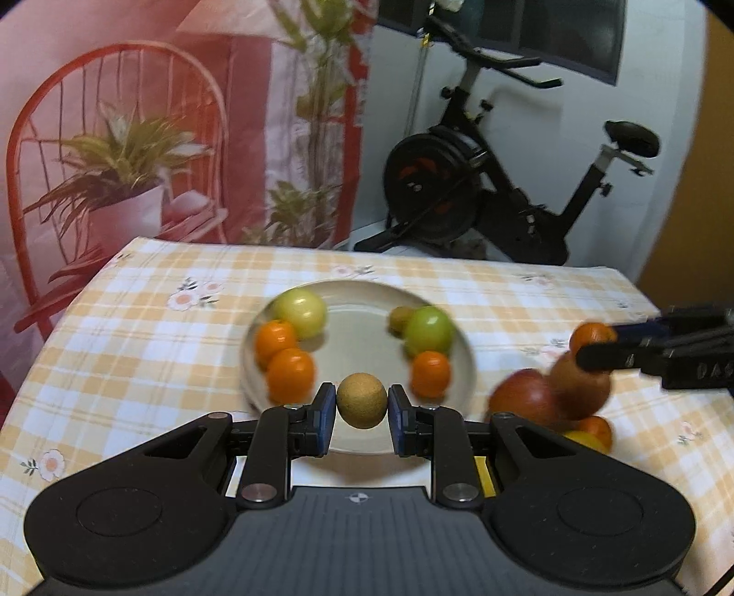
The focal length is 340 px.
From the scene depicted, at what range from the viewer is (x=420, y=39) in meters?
1.256

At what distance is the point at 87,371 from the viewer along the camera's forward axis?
245 millimetres

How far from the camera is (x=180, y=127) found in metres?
0.455

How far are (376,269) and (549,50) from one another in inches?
60.03

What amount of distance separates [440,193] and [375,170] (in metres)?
0.374

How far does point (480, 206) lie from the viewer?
4.151 ft

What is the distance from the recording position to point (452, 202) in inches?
51.60

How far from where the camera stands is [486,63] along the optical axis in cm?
81.6

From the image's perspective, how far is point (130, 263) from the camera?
0.393 m

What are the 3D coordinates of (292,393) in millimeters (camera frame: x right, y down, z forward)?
(-48, 60, 238)

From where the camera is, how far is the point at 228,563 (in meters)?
0.039

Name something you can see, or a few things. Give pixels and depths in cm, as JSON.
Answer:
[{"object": "tan round fruit", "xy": [361, 406], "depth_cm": 14.0}, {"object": "counter", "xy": [138, 330], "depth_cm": 29.8}, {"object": "orange fruit", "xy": [592, 335], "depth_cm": 18.5}, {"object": "small brownish fruit", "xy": [400, 319], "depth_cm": 32.0}]

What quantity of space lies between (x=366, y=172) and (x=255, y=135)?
0.937m

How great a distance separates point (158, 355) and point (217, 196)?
436 millimetres

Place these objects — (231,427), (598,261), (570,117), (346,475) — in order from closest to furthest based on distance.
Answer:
(231,427) → (346,475) → (570,117) → (598,261)

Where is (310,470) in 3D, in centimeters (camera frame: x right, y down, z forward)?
(-3.4, 11.1, 21.8)

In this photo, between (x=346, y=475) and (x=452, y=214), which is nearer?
(x=346, y=475)
